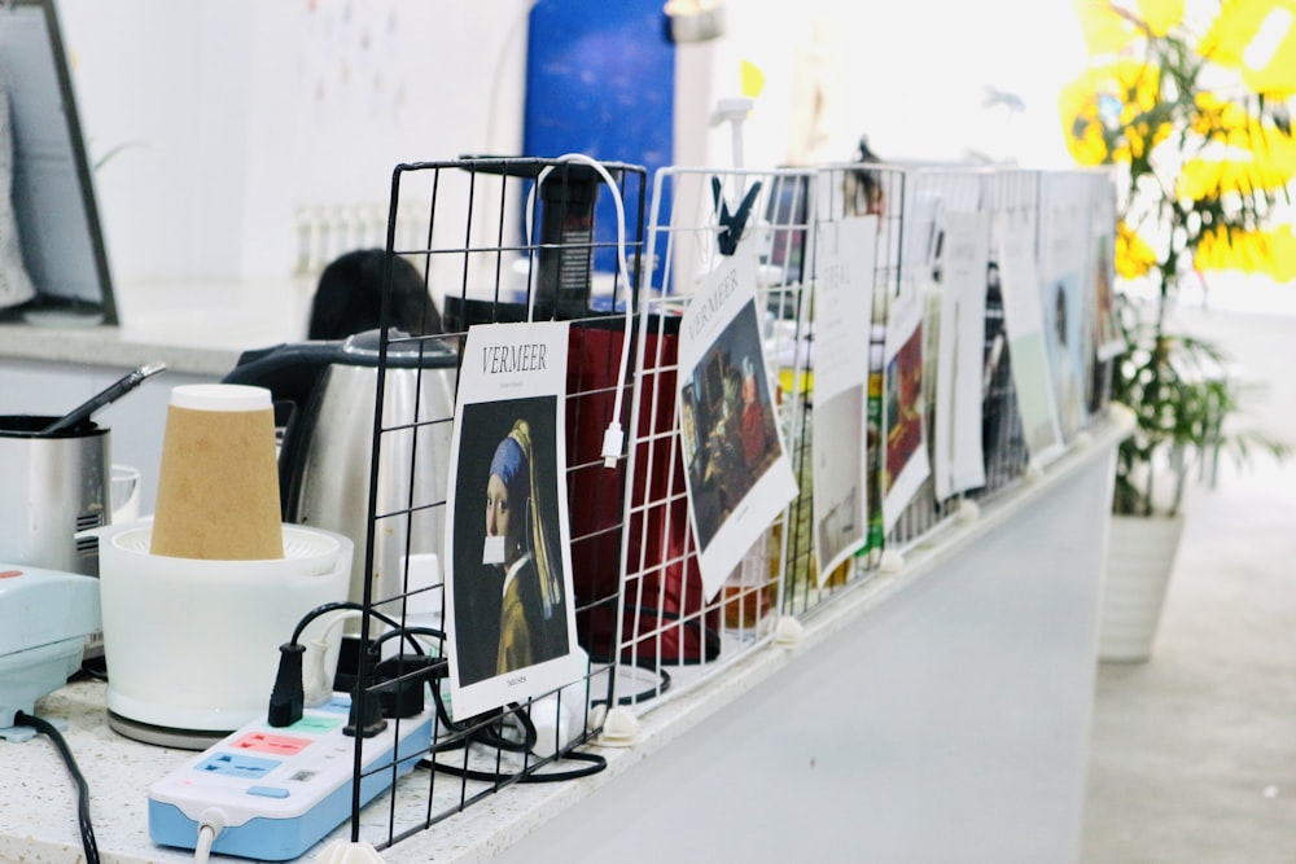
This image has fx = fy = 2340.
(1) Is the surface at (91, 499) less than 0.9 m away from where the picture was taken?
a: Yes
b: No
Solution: b
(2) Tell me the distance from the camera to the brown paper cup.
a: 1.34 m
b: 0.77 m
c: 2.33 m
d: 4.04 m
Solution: a
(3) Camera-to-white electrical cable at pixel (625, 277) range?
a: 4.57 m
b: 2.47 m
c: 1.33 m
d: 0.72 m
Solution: c
